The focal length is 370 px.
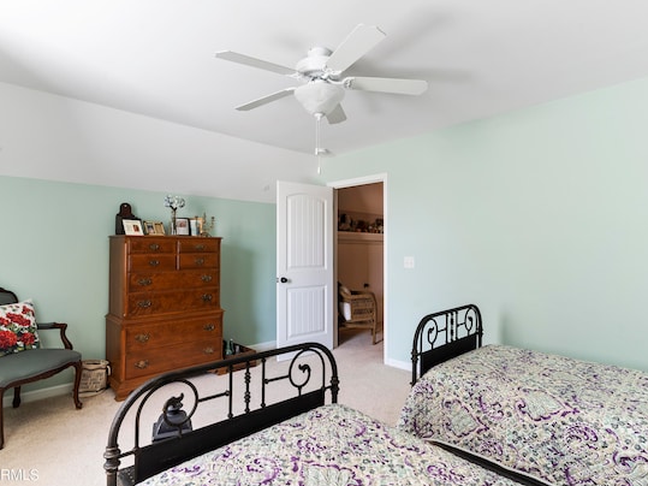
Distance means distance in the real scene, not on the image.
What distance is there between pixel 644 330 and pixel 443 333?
1511 millimetres

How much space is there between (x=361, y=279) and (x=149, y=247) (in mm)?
3937

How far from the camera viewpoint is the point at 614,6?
183 cm

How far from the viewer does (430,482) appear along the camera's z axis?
44.8 inches

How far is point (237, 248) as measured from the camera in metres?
4.61

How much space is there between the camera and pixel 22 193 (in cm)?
314

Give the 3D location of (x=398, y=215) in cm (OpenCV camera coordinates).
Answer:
(81, -29, 405)

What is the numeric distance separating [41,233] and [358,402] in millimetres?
3122

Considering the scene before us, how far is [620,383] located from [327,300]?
122 inches

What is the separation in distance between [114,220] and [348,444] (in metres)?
3.32

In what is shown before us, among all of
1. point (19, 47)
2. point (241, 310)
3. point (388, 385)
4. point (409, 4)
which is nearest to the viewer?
point (409, 4)

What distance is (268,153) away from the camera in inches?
168

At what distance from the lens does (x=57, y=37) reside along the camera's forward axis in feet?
6.61

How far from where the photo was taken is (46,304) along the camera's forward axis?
3265 mm

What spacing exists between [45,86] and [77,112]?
1.07 ft

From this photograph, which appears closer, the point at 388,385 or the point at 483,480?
the point at 483,480

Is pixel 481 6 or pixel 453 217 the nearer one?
pixel 481 6

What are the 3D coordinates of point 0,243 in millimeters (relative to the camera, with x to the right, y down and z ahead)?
(-2680, 5, 3035)

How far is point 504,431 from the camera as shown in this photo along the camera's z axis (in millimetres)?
1852

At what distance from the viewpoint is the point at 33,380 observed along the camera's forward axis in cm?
258

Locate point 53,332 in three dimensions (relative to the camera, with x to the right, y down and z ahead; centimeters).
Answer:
(-243, 80, 331)

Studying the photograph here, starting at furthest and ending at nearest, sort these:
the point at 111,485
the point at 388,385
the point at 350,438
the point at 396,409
the point at 388,385, the point at 396,409, the point at 350,438, the point at 111,485

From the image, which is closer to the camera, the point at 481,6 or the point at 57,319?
the point at 481,6
